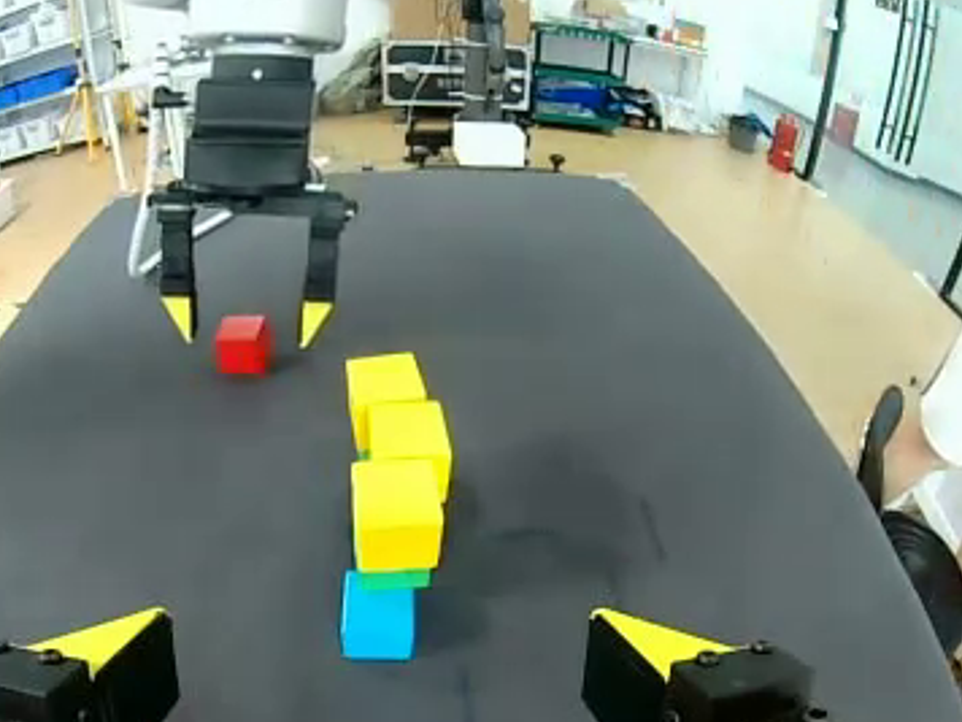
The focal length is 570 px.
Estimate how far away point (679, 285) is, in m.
0.481
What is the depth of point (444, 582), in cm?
27.2
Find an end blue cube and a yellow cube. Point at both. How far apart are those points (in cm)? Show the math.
End blue cube: at (374, 615), depth ≈ 22.9 cm
Yellow cube: at (398, 512), depth ≈ 19.3 cm
Offset in the image plane ≈ 5.1 cm
Depth offset = 22.9 - 19.3 = 3.6 cm
Straight-line distance = √(offset in the image plane² + depth offset²) = √(5.1² + 3.6²) = 6.2 cm
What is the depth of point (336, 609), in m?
0.260
